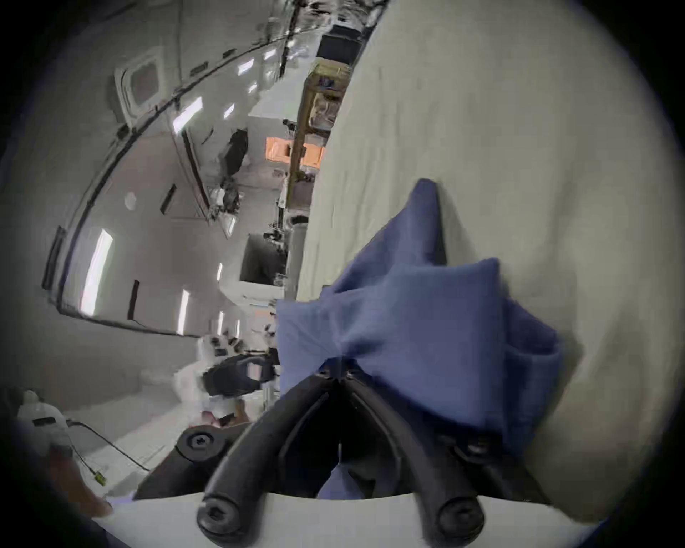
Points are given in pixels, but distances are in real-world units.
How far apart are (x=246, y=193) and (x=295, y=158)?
6780mm

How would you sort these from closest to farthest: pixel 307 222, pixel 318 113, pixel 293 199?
pixel 293 199
pixel 307 222
pixel 318 113

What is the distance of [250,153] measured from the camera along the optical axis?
6.49 m

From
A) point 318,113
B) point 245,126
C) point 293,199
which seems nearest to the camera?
point 293,199

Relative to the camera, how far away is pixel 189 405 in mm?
219

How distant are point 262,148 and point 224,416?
8.35m

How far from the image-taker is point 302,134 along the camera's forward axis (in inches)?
65.30

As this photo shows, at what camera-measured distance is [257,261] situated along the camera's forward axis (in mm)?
7481

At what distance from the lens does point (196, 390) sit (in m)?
0.23

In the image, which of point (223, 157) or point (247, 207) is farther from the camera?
point (247, 207)

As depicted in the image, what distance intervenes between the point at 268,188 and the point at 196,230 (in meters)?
3.34

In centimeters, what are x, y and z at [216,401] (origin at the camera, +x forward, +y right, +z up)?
(23.5, -19.8, -19.9)

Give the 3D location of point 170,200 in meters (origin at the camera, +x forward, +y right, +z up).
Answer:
(4.602, -5.450, 2.320)

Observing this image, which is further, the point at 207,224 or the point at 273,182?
the point at 273,182

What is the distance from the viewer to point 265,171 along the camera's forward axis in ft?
23.25

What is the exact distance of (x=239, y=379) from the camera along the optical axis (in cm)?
22.9

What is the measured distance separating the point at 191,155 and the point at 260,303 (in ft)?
18.36

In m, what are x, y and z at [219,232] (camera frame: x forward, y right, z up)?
(6.749, -4.731, 1.595)

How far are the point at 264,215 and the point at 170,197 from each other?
11.943 feet

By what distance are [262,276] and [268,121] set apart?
5.81m

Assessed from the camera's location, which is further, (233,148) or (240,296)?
(240,296)

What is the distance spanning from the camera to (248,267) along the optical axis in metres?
7.03

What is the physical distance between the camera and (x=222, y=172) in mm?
5572
